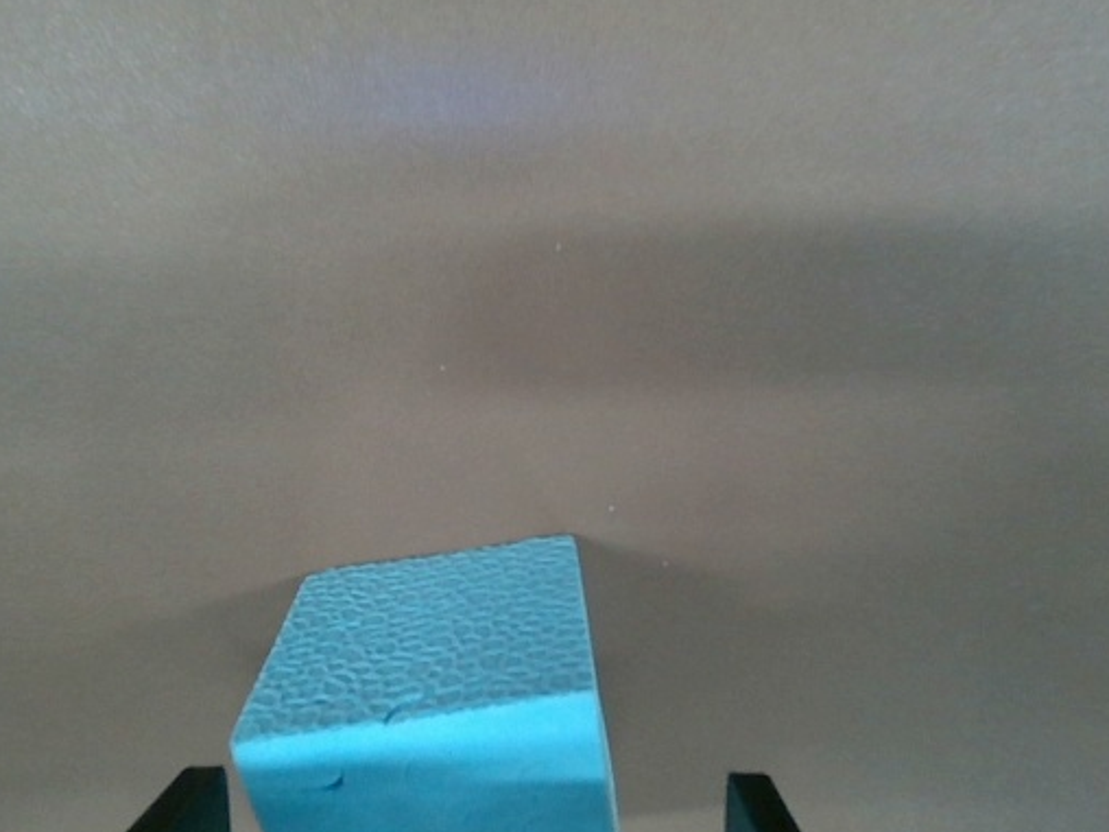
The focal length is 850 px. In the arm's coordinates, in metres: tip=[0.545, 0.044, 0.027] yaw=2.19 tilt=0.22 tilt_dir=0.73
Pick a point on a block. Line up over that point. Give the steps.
Block: pixel (437, 798)
Where the gripper would land: (484, 791)
Gap right in the picture: about -0.006 m
Gap up in the picture: about 0.019 m
Picture right, in the arm's axes = (cos(yaw), sin(yaw)) = (cos(2.19), sin(2.19)) = (-0.580, 0.814)
Picture up, in the arm's axes = (-sin(yaw), cos(yaw)) = (-0.814, -0.580)
Move = gap right * picture right + gap up * picture up = -0.006 * (-0.580, 0.814) + 0.019 * (-0.814, -0.580) = (-0.012, -0.016) m
Target = tip + move = (0.545, 0.044) + (-0.012, -0.016) = (0.533, 0.028) m
Length of the move = sqrt((-0.012)^2 + (-0.016)^2) = 0.02000 m
Lined up before the move (within 0.02 m)? 0.02000 >= 0.02, so no
